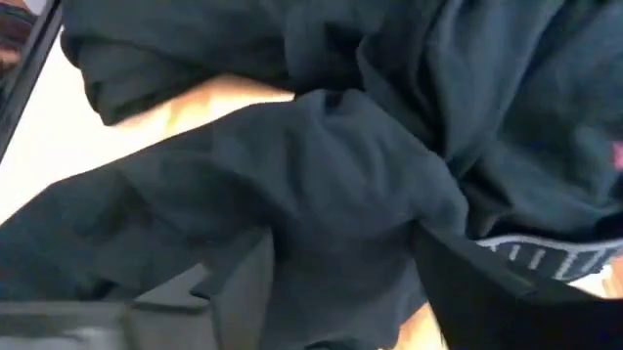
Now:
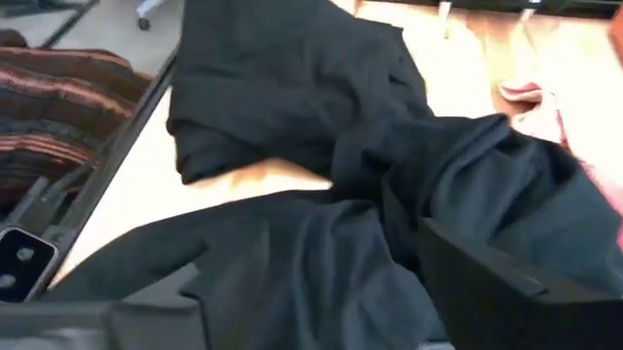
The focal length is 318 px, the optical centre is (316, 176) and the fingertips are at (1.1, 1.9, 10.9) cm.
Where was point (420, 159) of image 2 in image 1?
[403, 13]
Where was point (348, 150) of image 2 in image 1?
[303, 28]
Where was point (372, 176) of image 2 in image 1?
[341, 61]
